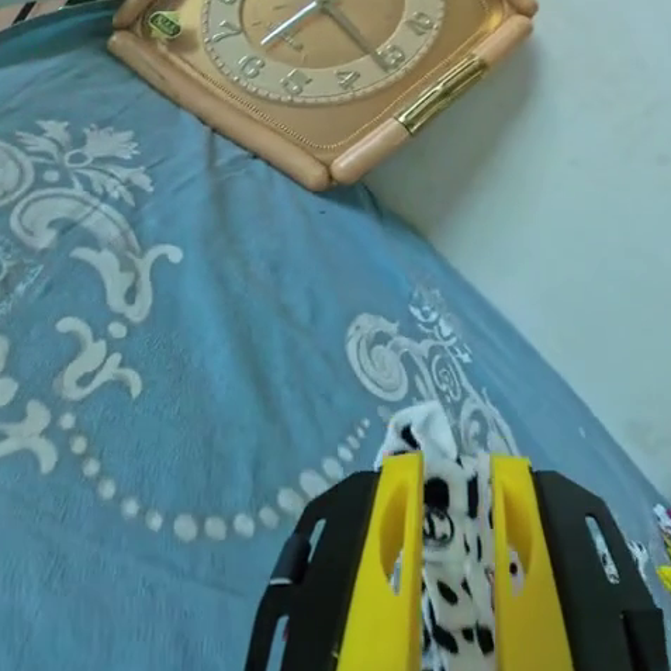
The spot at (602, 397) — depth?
Approximately 774 millimetres.
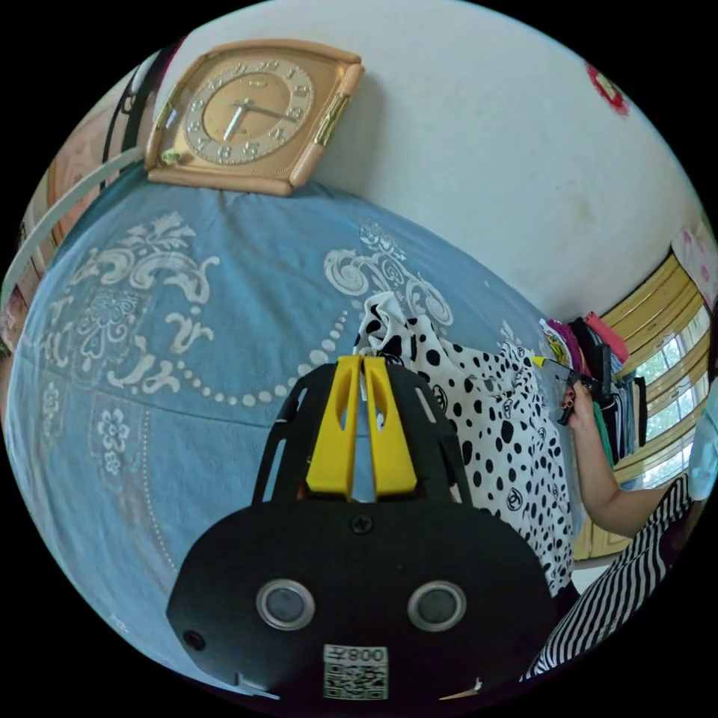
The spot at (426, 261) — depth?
Approximately 443 millimetres.
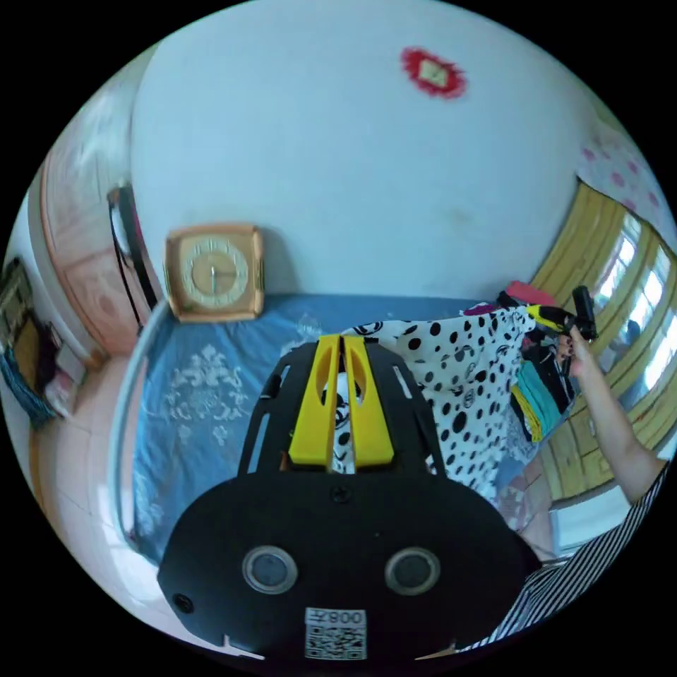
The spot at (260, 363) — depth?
Approximately 677 millimetres.
